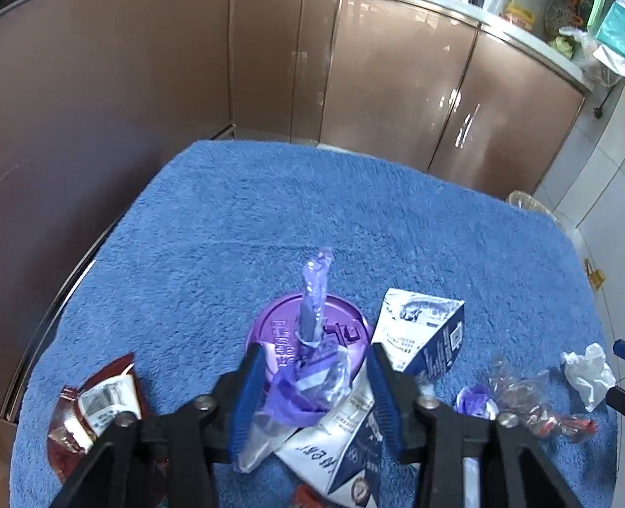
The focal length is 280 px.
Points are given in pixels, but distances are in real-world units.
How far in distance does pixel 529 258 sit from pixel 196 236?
13.93 inches

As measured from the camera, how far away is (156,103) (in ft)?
0.89

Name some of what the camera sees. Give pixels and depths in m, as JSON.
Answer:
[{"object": "table", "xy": [366, 225], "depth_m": 0.250}, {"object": "crumpled purple wrapper", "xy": [307, 379], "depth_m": 0.112}, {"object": "purple lid", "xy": [276, 325], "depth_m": 0.160}, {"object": "red packet", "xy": [94, 402], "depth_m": 0.102}]

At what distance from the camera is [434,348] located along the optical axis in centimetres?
13.1

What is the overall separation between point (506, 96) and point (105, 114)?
1.05 metres

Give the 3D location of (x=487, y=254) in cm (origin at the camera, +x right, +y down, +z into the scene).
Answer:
(18.1, -0.3, 24.7)

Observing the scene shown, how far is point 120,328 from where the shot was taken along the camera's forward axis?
0.544 feet

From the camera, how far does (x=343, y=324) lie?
165 mm

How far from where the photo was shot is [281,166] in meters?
0.29

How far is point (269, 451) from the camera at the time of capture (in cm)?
10.9

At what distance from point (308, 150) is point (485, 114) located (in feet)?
2.71

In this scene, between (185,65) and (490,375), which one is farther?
(185,65)

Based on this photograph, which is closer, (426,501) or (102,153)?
(426,501)

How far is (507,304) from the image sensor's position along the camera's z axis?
0.21 m

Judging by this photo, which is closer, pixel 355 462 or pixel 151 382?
pixel 355 462

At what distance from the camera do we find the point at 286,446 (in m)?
0.11

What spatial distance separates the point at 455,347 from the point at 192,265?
0.20m

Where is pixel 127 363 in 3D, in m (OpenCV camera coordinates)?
(-0.103, 0.058, 0.120)
